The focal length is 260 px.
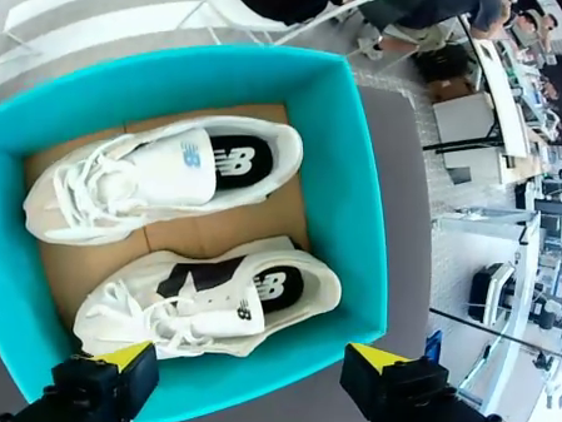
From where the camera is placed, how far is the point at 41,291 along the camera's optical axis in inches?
7.69

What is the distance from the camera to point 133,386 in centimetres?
6.8

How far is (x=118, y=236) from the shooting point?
0.208 metres

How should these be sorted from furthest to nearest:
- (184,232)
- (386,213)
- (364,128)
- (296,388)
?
1. (386,213)
2. (296,388)
3. (184,232)
4. (364,128)

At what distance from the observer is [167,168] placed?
199 millimetres

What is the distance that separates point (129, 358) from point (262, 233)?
263mm

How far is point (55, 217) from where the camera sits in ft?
0.571

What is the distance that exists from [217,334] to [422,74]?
2395 mm

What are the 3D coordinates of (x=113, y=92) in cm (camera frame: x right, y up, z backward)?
(-13.9, 11.0, -17.9)

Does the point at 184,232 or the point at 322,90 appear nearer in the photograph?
the point at 322,90

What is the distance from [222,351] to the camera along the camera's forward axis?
0.698 feet

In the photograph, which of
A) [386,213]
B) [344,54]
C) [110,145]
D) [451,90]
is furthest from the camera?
[451,90]

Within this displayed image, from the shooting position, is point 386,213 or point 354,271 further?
point 386,213

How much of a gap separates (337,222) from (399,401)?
0.807 feet

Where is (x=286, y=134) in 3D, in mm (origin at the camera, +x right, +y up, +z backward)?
(5, 66, -222)

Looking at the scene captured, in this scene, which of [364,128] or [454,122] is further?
[454,122]

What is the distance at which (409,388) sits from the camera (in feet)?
0.204

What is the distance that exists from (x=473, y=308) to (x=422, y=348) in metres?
2.397

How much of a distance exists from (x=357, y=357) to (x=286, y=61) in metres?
0.239

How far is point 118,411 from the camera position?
0.054 metres

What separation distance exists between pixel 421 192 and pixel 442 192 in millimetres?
1656

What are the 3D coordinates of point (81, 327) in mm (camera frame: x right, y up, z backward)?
(-200, -111, -190)

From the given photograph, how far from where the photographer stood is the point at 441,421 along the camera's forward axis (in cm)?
4.4
